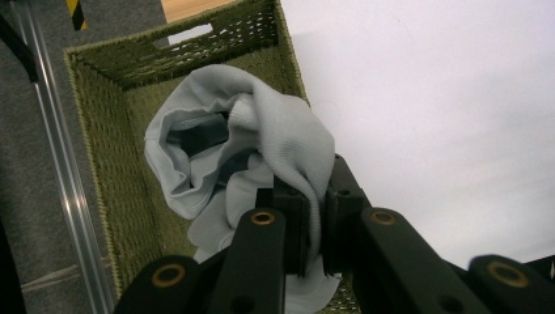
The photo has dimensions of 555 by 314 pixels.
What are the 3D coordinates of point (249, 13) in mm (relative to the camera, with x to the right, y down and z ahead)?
(-33, -175, 346)

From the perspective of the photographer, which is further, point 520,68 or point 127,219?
point 520,68

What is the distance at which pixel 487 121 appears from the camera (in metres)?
0.421

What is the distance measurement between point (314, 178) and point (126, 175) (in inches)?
13.90

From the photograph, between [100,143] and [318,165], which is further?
[100,143]

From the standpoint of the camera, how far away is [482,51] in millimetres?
427

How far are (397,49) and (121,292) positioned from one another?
48.6 cm

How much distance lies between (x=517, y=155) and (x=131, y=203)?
0.552 metres

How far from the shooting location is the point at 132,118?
0.425 meters

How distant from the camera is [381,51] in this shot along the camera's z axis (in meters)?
0.431

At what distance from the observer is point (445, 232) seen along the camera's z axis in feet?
1.354

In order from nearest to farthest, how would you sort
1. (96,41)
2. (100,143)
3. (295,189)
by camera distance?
(295,189)
(100,143)
(96,41)

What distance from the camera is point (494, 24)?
1.407ft

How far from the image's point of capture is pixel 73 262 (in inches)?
42.44

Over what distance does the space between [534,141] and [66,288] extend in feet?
4.784

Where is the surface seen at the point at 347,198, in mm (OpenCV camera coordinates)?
(20, 12, 79)

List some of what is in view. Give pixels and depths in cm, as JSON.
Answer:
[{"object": "cloth", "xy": [288, 139], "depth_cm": 8.7}, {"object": "basket", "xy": [123, 172], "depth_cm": 36.8}]

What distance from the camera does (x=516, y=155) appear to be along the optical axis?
41.7 cm
